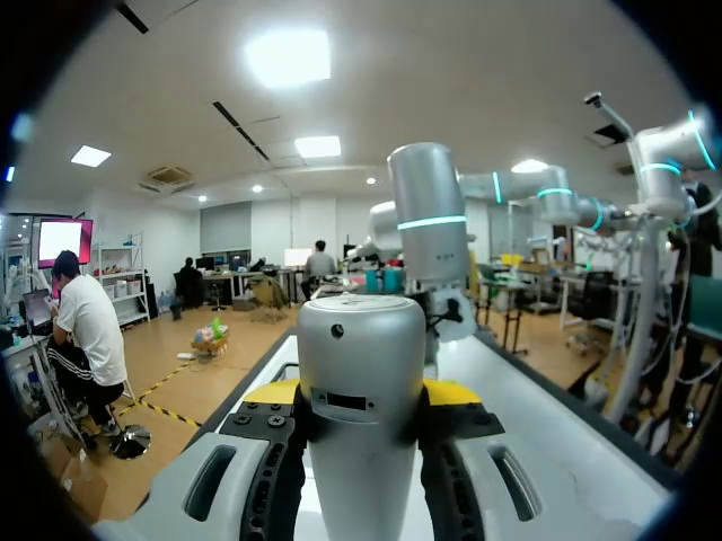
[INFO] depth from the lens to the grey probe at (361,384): 0.07 metres.
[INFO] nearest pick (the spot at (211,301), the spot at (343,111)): The spot at (343,111).
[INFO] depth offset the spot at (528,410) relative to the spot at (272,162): -3.10 metres.
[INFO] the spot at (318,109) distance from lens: 2.08 metres.
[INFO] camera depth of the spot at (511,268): 4.12 metres.
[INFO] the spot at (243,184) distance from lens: 3.95 metres.
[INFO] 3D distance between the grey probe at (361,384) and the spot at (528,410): 0.41 metres.
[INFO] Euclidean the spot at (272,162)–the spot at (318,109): 1.68 metres.
